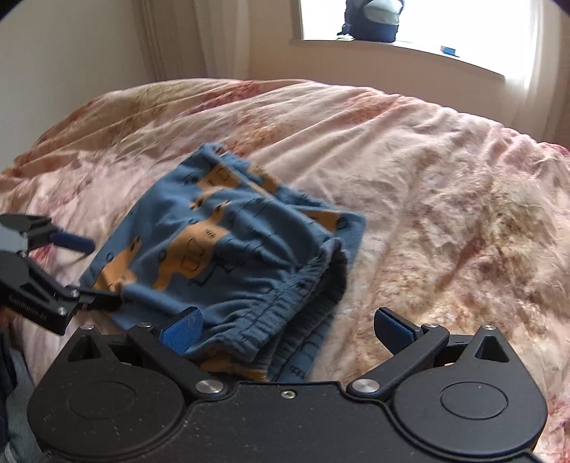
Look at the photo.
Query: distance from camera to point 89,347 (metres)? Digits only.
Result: 0.071
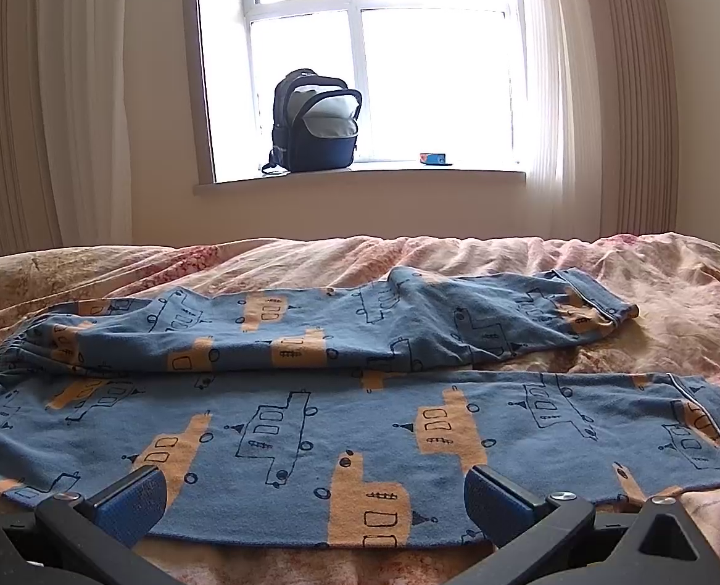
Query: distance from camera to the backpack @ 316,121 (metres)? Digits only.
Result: 1.759
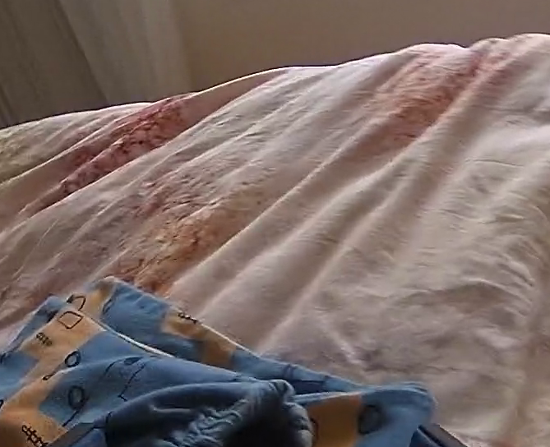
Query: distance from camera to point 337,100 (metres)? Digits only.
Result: 0.429
